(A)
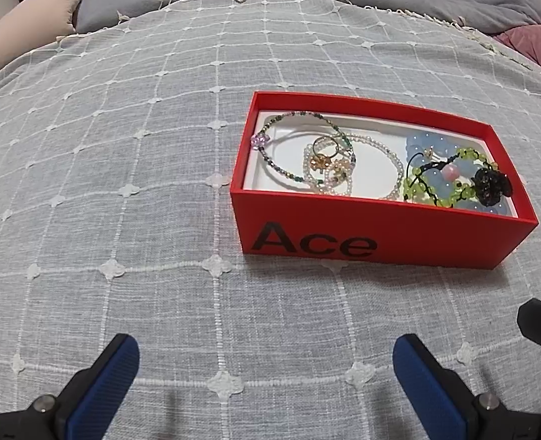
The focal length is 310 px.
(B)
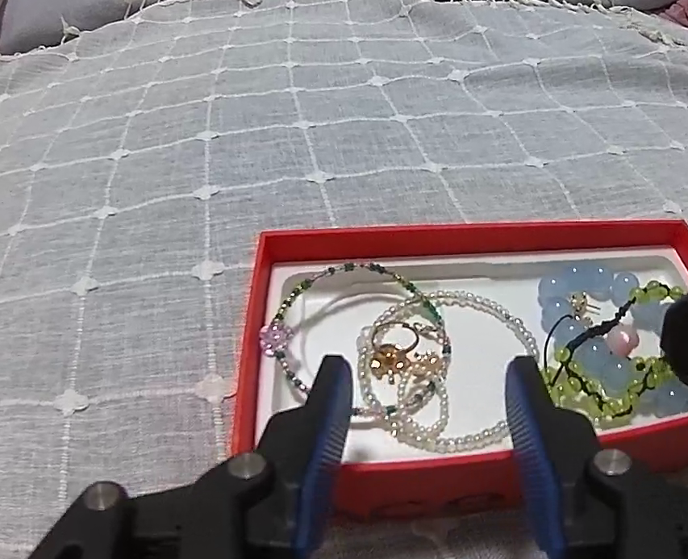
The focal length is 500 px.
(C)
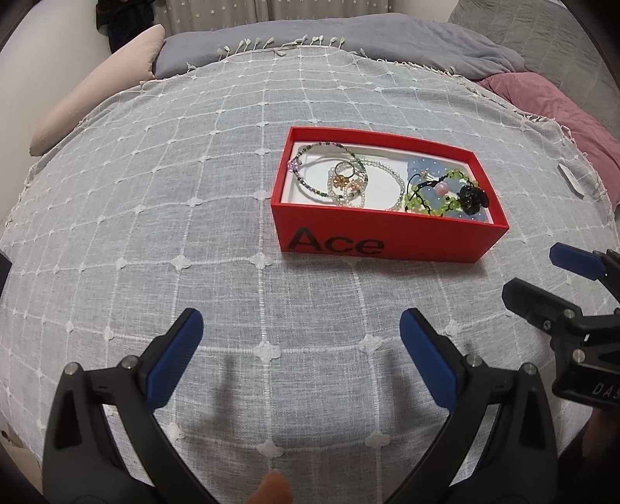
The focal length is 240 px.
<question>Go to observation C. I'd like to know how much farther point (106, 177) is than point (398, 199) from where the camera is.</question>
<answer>by 99 millimeters</answer>
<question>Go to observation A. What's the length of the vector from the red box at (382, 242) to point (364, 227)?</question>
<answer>Around 19 millimeters, point to point.</answer>
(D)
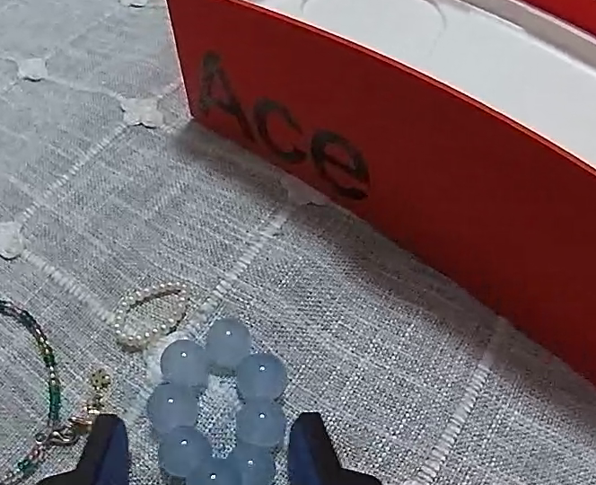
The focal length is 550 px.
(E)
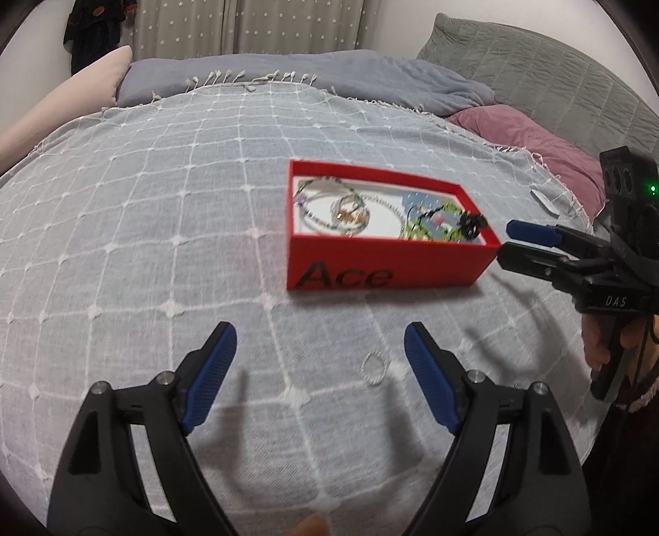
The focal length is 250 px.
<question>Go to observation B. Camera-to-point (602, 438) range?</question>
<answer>Point (602, 438) sits about 117 millimeters away.</answer>
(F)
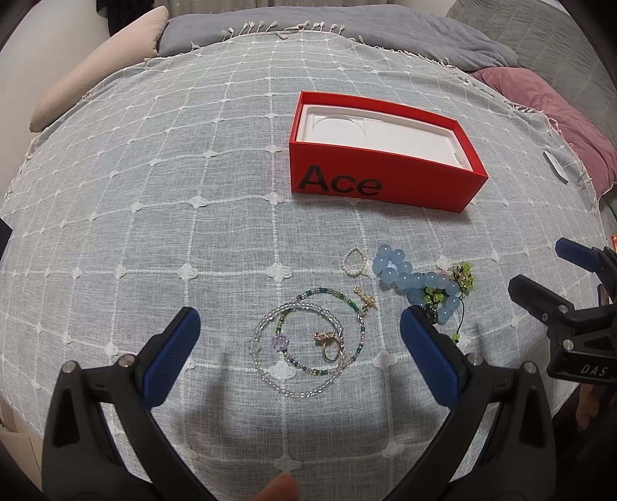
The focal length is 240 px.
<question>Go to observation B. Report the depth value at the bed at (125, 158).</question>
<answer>335 millimeters, roughly.</answer>
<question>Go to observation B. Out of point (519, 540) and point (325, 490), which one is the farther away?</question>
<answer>Looks like point (519, 540).</answer>
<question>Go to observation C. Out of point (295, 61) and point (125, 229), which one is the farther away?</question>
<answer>Point (295, 61) lies farther out.</answer>
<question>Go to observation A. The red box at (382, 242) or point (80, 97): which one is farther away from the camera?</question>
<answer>Point (80, 97) sits farther back.</answer>
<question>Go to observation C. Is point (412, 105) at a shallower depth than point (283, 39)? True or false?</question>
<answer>true</answer>
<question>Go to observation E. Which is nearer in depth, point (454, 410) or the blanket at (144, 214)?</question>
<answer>point (454, 410)</answer>
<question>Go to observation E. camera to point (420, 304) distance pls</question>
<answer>Roughly 194 millimeters.</answer>
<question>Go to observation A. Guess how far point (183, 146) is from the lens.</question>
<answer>About 248 millimeters.</answer>
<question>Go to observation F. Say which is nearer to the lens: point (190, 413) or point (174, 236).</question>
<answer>The nearer one is point (190, 413).</answer>
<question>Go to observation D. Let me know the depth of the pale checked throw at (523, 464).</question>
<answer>Estimated at 118 millimeters.</answer>
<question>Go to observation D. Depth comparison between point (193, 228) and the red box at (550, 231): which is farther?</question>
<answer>Farther: point (193, 228)</answer>
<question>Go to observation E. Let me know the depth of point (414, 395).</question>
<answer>I'd estimate 142 millimeters.</answer>
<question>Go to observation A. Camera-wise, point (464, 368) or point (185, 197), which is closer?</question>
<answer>That's point (464, 368).</answer>
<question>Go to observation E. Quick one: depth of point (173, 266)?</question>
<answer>It's about 180 millimeters away.</answer>
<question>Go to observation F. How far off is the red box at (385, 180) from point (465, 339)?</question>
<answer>Roughly 148 millimeters in a straight line.</answer>
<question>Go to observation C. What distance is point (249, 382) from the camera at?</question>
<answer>Estimated at 136 millimeters.</answer>
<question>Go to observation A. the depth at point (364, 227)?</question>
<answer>Point (364, 227) sits about 153 millimeters away.</answer>
